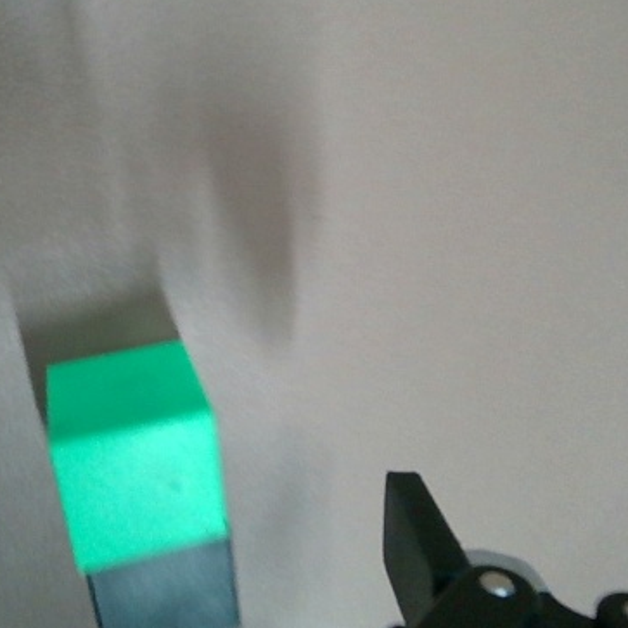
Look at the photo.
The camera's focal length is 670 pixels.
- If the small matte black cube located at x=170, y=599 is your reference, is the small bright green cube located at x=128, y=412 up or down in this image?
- Up.
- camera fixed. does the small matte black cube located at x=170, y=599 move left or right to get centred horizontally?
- Right.
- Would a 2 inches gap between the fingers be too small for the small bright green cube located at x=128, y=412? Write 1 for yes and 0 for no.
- 0
